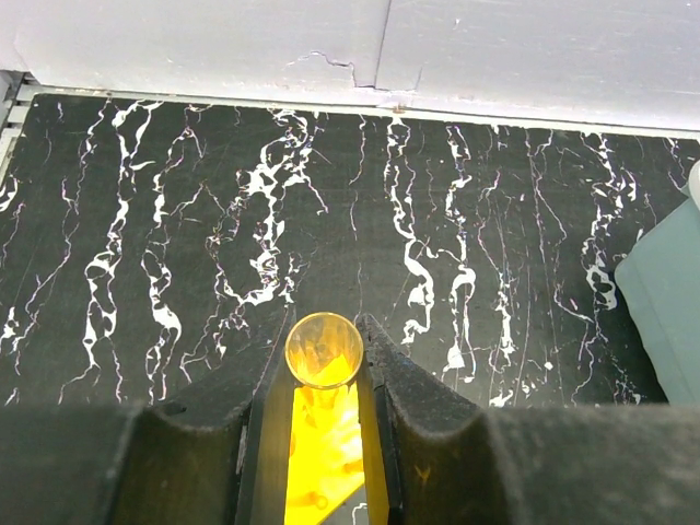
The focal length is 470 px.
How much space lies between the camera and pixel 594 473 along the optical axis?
3.1cm

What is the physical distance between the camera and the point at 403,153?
482mm

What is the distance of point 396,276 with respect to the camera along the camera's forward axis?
1.396 ft

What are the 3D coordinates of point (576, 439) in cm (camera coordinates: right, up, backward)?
(1.6, -1.2, -3.3)

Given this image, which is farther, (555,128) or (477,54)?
(555,128)

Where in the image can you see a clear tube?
(324,349)

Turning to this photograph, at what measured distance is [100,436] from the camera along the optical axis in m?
0.032

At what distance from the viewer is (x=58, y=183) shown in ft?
1.423

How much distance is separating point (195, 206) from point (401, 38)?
251mm

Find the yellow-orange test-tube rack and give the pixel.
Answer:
(326, 448)

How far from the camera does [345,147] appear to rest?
0.479m

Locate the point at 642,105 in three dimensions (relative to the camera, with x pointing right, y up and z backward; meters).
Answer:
(0.314, 0.168, -0.515)

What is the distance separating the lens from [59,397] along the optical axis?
0.358 meters

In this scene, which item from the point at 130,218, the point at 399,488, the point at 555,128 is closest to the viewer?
the point at 399,488

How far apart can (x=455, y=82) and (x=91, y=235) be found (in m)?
0.386

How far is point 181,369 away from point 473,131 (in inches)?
14.50

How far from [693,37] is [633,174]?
129 mm

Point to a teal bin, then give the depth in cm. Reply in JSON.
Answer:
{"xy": [698, 317], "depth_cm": 34.4}

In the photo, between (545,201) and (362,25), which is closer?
(362,25)

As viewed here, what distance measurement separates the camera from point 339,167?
468 mm
